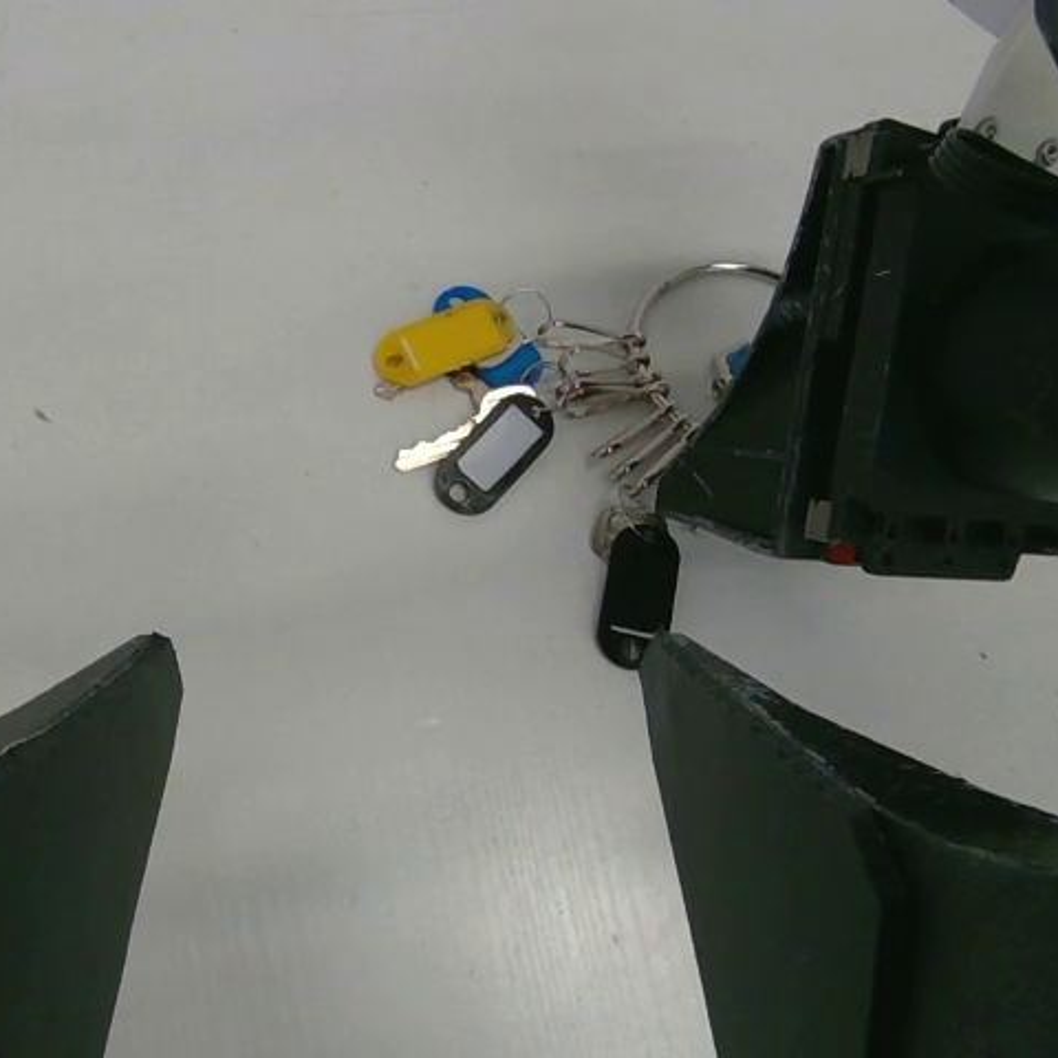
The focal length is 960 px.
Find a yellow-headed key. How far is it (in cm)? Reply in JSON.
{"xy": [437, 347], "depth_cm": 32.3}
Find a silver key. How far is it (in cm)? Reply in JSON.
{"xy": [417, 457], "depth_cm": 31.4}
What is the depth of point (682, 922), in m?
0.26
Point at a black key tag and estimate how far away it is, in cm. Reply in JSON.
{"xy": [474, 474], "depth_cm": 31.0}
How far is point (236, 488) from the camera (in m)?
0.31
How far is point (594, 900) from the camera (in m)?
0.27
